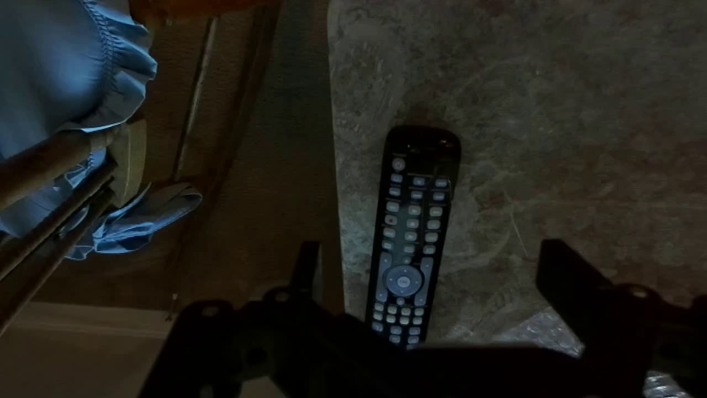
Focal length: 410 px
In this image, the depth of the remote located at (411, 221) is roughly 26.3 cm.
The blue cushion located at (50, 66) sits 39.9 cm from the camera.
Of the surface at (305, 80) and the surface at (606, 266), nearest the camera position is the surface at (606, 266).
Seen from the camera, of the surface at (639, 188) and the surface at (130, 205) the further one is the surface at (130, 205).
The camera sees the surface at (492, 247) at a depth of 29.7 cm.
